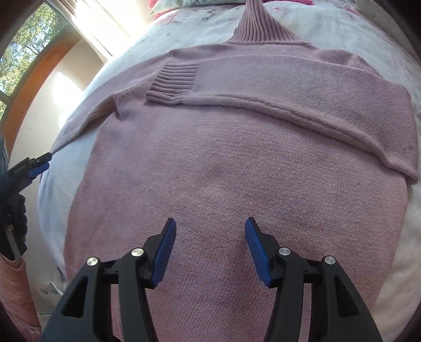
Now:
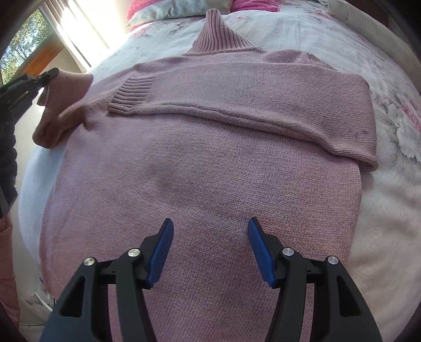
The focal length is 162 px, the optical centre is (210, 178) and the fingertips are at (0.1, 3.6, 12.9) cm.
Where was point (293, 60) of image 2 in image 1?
[346, 62]
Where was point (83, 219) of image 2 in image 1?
[122, 224]
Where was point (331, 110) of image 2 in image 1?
[385, 121]
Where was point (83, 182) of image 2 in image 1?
[120, 181]
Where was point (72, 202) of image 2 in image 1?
[107, 204]
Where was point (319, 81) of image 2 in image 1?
[374, 89]
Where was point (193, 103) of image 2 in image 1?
[259, 98]
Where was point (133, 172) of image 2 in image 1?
[189, 172]
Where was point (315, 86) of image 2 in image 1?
[371, 95]
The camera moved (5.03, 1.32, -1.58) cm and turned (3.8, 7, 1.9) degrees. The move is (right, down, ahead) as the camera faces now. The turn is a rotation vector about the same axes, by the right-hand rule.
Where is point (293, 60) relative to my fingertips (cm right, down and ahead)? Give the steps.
Match in image 1: (346, 62)
Lens distortion: too large to triangulate
Depth ≈ 17.4 cm
Right of the camera ≈ 12.9 cm
Down from the camera ≈ -18.4 cm
Offset = (right, down, depth) - fingertips = (12.9, -18.4, 17.4) - (0.1, 3.6, 12.9) = (12.8, -22.0, 4.5) cm
Is that point where the fingertips would close? no
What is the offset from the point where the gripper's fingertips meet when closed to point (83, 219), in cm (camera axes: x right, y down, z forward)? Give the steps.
Match in image 1: (122, 224)
Lens distortion: too large to triangulate
Depth ≈ 15.7 cm
Right of the camera ≈ -16.6 cm
Down from the camera ≈ 5.3 cm
Offset = (right, down, depth) - fingertips = (-16.6, 5.3, 15.7) - (0.1, 3.6, 12.9) = (-16.7, 1.7, 2.8) cm
Is that point where the fingertips would close? no
